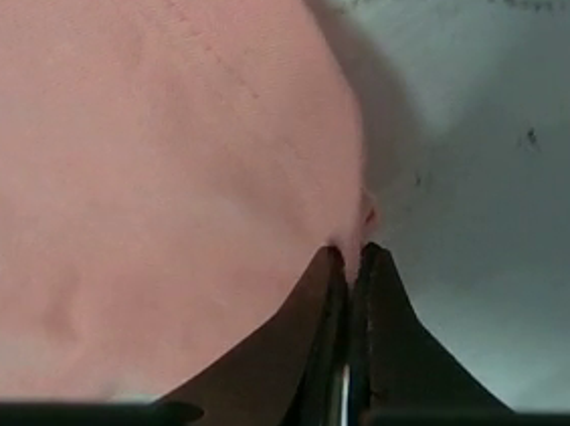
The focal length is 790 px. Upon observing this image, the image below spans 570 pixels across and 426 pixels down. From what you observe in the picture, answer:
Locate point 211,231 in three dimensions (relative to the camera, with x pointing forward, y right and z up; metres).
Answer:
(0.158, -0.014, -0.003)

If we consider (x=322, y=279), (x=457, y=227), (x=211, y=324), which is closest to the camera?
(x=322, y=279)

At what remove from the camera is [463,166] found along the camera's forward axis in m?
0.140

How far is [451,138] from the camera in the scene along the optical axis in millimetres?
137

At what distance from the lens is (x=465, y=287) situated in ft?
0.522

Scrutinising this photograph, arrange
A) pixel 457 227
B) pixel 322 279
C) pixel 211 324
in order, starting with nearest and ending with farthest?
pixel 322 279 < pixel 457 227 < pixel 211 324

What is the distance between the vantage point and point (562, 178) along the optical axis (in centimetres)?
13.7

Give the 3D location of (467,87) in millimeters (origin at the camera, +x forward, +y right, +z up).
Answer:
(129, 31, 21)

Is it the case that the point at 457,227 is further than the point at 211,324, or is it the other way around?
the point at 211,324

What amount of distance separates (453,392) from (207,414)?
0.082ft

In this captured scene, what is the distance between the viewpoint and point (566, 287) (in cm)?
15.3

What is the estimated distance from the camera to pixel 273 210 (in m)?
0.151

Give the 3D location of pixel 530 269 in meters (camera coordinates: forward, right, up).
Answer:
(0.152, 0.048, -0.011)

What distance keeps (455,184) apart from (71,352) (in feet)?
0.331

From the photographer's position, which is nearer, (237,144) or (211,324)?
(237,144)

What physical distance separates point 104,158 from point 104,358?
0.058 m

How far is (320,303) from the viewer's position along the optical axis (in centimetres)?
11.3

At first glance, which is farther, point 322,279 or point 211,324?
point 211,324

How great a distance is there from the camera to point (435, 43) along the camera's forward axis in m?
0.125

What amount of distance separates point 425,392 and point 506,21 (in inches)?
2.58

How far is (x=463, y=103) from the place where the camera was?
0.132 metres

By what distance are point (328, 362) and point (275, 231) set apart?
0.064 meters
